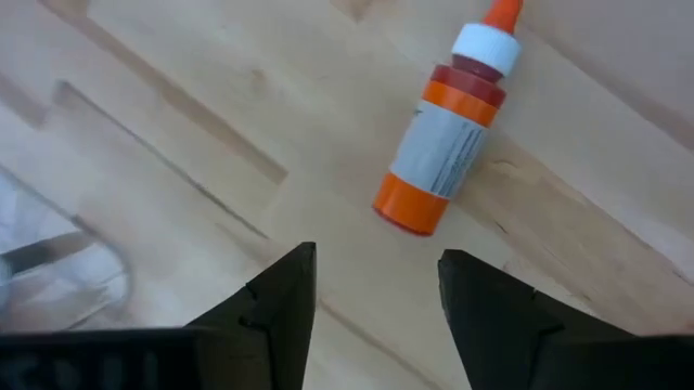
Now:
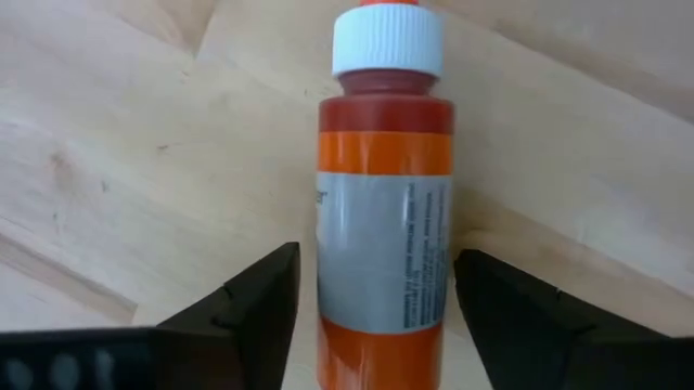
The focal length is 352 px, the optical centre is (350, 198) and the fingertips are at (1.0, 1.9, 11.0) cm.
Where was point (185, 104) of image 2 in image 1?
[344, 53]
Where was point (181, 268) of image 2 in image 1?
[315, 148]
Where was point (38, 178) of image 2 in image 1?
[241, 81]
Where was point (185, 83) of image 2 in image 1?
[349, 39]
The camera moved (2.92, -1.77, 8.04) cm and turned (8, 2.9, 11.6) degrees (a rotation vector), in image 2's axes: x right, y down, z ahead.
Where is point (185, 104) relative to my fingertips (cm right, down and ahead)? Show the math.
Same point in image 1: (344, 53)
Lens distortion: small
Without the rotation = (344, 53) rotated by (-8, -2.9, -11.6) degrees = (304, 113)
Disparity in x = 304 - 185 = 119 px
Pixels from centre = 304 - 350 = -46 px
Depth = (focal length * move right - pixels from centre * move ahead) / disparity = (352 * 2.92 - (-46) * 8.04) / 119 = (1027.84 - (-369.84)) / 119 = 1397.68 / 119 = 11.7 cm
Right of the camera = (x - centre x) * depth / focal length = (185 - 350) * 11.7 / 352 = -5.5 cm
Down from the camera = (y - centre y) * depth / focal length = (104 - 198) * 11.7 / 352 = -3.1 cm
Offset = (right, down, depth) - fingertips = (-5.5, -3.1, 11.7) - (1.0, 1.9, 11.0) = (-6.5, -5.0, 0.7) cm
Would the fingertips close on that exact spot? no
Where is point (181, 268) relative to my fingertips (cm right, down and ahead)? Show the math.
Same point in image 1: (315, 148)
Lens distortion: small
Without the rotation = (315, 148) rotated by (-8, -2.9, -11.6) degrees = (293, 207)
Disparity in x = 293 - 181 = 112 px
Pixels from centre = 293 - 350 = -57 px
Depth = (focal length * move right - pixels from centre * move ahead) / disparity = (352 * 2.92 - (-57) * 8.04) / 112 = (1027.84 - (-458.28)) / 112 = 1486.12 / 112 = 13.3 cm
Right of the camera = (x - centre x) * depth / focal length = (181 - 350) * 13.3 / 352 = -6.4 cm
Down from the camera = (y - centre y) * depth / focal length = (268 - 198) * 13.3 / 352 = 2.6 cm
Offset = (right, down, depth) - fingertips = (-6.4, 2.6, 13.3) - (1.0, 1.9, 11.0) = (-7.4, 0.7, 2.3) cm
Would the fingertips close on that exact spot? no
